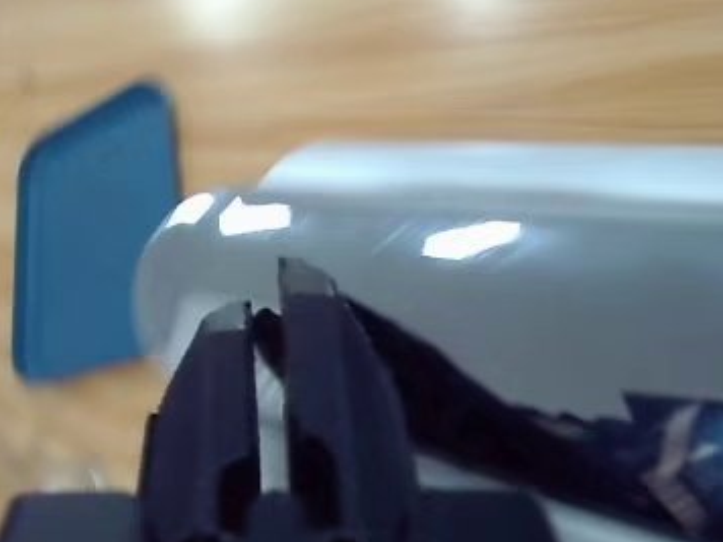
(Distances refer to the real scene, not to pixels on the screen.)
<question>how far between the point at <173, 27> and the point at <70, 92></question>
<answer>Approx. 0.114 m.</answer>
<question>What's the z-distance of the point at <173, 27> from the camera?</question>
<answer>Approx. 0.492 m.</answer>
<question>Measure the point at <175, 167> to the point at <269, 68>, straight line.</question>
<answer>Approx. 0.096 m.</answer>
<question>how far apart the point at <191, 187> and the point at <368, 147></question>
<answer>Approx. 0.134 m.</answer>
<question>Which is the far one, the point at <191, 187> or the point at <70, 92>?</question>
<answer>The point at <70, 92>.</answer>
